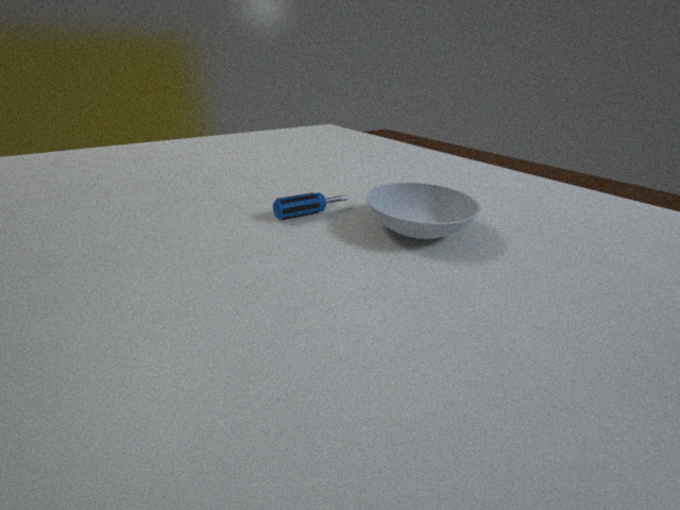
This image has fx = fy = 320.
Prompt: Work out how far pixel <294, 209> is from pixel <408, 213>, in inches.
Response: Roughly 5.3 inches

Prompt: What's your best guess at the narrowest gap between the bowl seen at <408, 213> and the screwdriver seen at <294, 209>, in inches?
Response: Roughly 1.5 inches

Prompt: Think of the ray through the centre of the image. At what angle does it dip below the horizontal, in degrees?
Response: Roughly 31 degrees

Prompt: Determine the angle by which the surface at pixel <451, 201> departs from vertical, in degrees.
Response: Roughly 35 degrees

